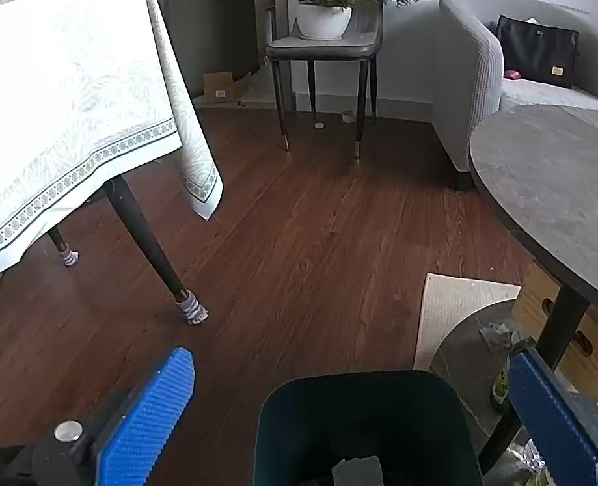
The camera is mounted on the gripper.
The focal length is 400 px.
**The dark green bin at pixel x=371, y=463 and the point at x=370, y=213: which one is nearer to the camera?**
dark green bin at pixel x=371, y=463

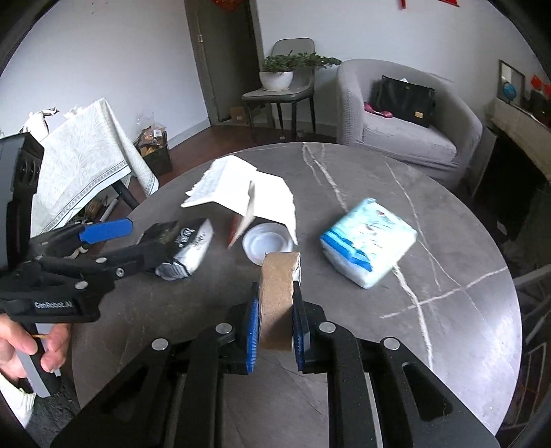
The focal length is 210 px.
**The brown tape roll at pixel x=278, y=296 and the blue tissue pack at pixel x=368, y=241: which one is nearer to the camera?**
brown tape roll

